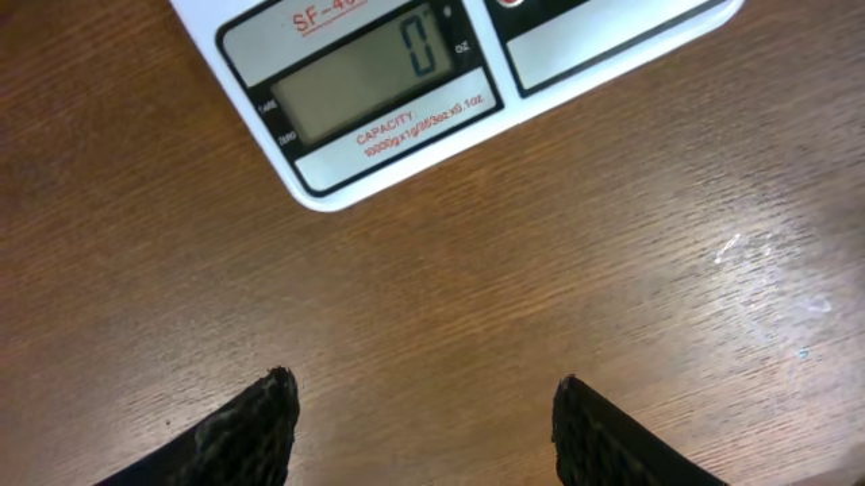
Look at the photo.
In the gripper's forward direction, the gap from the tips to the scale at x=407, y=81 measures 6.8 cm.
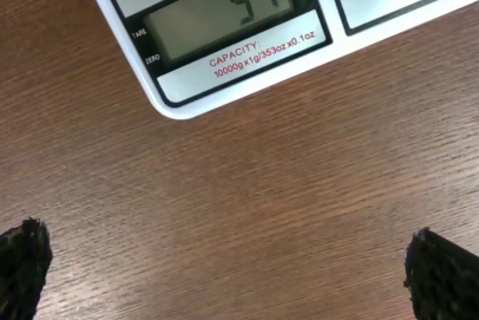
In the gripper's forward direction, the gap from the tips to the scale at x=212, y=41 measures 7.0 cm.
